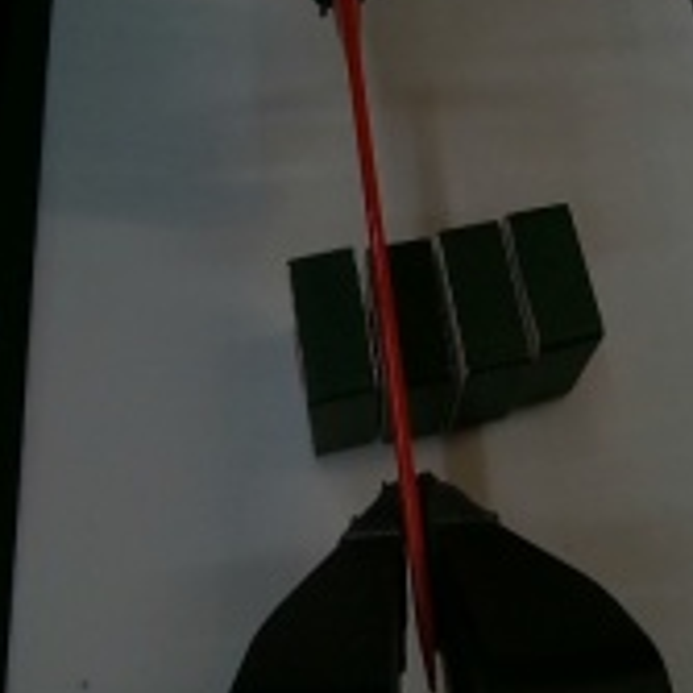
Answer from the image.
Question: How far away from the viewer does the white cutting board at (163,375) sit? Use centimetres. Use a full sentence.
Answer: The distance between the camera and the white cutting board at (163,375) comes out to 21 centimeters.

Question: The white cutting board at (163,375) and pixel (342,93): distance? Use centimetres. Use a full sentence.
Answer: A string stretched from the white cutting board at (163,375) to pixel (342,93) would measure 11 centimeters.

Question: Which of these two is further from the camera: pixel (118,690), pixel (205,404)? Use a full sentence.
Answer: Of pixel (118,690) and pixel (205,404), the one with the larger depth is pixel (205,404).

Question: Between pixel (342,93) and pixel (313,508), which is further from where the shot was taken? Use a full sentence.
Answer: Of pixel (313,508) and pixel (342,93), the one with the larger depth is pixel (342,93).

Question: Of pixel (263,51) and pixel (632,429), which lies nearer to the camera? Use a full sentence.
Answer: Of pixel (263,51) and pixel (632,429), nearest the camera position is pixel (632,429).

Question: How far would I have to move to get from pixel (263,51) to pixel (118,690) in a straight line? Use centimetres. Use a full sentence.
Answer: Between pixel (263,51) and pixel (118,690), the distance is 18 centimeters.

